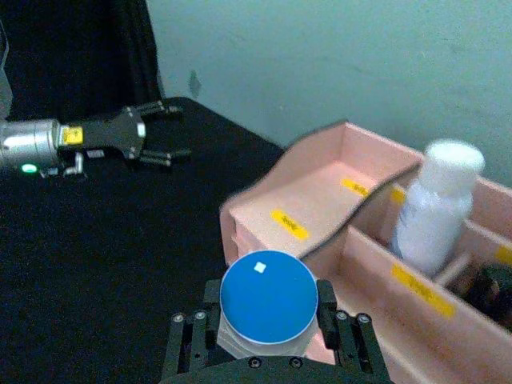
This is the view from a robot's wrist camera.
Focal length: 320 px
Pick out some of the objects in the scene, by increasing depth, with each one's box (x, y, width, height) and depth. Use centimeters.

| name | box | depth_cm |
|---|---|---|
| black object | [465, 265, 47, 65] | 21.1 |
| white plastic bottle | [390, 139, 95, 138] | 22.1 |
| pink storage box | [221, 122, 291, 261] | 24.7 |
| black object | [60, 100, 131, 67] | 38.2 |

